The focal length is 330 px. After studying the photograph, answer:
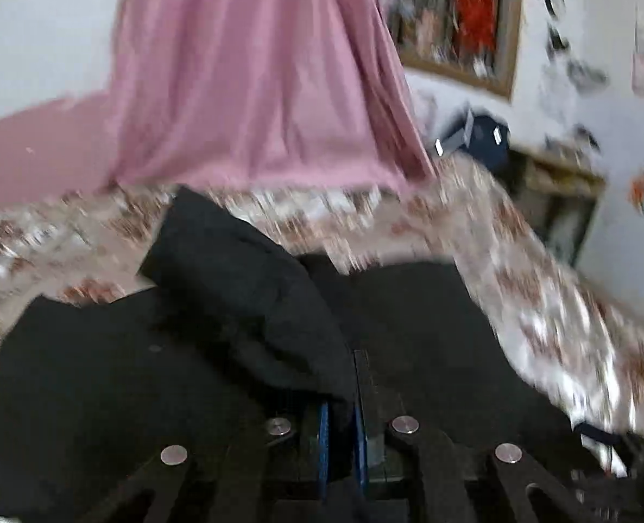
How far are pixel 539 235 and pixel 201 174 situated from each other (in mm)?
2232

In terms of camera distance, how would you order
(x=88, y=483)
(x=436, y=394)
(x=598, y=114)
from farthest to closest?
(x=598, y=114), (x=436, y=394), (x=88, y=483)

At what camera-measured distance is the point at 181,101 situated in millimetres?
862

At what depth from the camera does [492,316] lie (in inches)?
17.28

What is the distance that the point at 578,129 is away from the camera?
164.9 centimetres

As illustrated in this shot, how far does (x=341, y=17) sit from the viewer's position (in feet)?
2.945

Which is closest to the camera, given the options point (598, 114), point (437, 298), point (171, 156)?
point (437, 298)

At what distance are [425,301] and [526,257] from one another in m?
0.617

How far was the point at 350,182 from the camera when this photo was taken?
3.538ft

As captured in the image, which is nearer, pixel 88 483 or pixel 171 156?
pixel 88 483

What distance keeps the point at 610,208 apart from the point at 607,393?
1944mm

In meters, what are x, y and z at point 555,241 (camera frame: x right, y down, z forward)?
(1.707, -0.167, 2.021)

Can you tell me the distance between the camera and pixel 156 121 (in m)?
0.871

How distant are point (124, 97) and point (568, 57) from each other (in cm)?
231.2

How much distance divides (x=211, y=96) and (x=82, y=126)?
0.449 m

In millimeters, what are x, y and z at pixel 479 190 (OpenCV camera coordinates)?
(537, -250, 1041)

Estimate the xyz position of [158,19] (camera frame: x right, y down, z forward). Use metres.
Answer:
(-0.457, -0.669, 0.657)

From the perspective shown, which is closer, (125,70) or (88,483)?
(88,483)

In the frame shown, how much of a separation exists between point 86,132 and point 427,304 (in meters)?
1.102

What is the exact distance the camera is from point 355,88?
100.9 cm

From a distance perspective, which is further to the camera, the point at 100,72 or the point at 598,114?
the point at 598,114

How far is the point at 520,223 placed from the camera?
0.887 meters

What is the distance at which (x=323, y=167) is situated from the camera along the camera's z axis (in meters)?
1.099
